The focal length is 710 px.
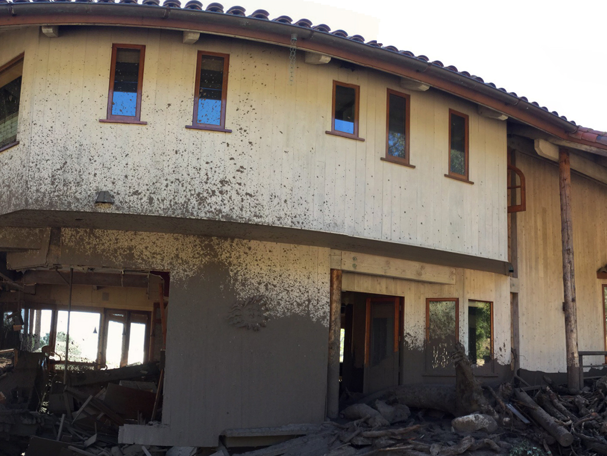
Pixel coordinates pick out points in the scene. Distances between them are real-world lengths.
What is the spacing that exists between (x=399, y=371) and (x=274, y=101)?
6184 mm

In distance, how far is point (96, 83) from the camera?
400 inches

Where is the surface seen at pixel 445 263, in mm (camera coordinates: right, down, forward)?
(2709, 684, 13881)

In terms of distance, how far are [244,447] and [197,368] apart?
1.44 metres

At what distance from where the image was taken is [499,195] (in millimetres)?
13253

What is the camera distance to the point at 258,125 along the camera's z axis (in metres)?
10.5

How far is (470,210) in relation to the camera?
41.6ft

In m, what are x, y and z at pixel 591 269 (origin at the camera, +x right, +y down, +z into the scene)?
(6.74, 0.97, 17.24)

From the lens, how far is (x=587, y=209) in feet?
56.9

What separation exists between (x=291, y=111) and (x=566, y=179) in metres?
5.97

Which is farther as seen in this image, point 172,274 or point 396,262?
point 396,262

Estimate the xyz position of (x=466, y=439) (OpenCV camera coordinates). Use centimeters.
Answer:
(219, 285, 979)

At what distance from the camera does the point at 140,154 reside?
9.95 meters

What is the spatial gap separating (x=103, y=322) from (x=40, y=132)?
38.2 ft

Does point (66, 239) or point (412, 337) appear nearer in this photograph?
point (66, 239)

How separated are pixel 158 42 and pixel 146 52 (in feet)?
0.77

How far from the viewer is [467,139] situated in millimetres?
12861

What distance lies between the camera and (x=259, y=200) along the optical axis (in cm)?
1034

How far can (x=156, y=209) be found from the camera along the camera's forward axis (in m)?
9.88

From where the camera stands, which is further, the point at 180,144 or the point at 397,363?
the point at 397,363

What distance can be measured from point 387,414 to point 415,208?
3402 mm
